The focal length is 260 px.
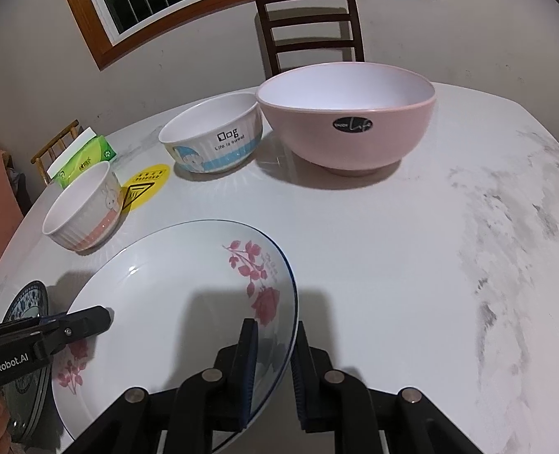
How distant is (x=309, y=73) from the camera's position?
9.06 inches

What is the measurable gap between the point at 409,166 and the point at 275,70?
2.705ft

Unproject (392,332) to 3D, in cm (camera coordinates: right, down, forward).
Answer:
(6.5, 5.8, 12.6)

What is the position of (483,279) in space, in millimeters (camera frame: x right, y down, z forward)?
(140, 30, 130)

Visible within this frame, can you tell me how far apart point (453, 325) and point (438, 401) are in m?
0.047

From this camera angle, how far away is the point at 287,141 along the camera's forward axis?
0.195 m

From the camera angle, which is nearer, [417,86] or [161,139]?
[417,86]

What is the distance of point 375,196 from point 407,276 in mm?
78

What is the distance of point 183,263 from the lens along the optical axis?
0.579 ft

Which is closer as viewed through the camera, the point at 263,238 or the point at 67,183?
the point at 263,238

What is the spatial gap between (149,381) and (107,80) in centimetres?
143.6

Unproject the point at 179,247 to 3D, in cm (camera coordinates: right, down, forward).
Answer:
(-7.5, 1.4, 18.1)

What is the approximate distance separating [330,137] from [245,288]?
0.111 meters

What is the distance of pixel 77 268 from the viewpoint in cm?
22.8

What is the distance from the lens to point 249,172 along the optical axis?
0.845ft

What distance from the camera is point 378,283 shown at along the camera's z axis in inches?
5.83

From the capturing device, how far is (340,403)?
0.059m

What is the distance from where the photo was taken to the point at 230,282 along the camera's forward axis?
15.9 centimetres

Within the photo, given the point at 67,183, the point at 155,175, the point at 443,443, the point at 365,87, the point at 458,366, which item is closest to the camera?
the point at 443,443

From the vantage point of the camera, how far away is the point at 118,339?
140 millimetres

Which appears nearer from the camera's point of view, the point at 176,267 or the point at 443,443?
the point at 443,443

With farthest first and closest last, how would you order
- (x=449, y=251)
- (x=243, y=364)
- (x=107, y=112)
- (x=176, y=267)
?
(x=107, y=112)
(x=176, y=267)
(x=449, y=251)
(x=243, y=364)

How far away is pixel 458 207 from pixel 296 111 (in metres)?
0.151
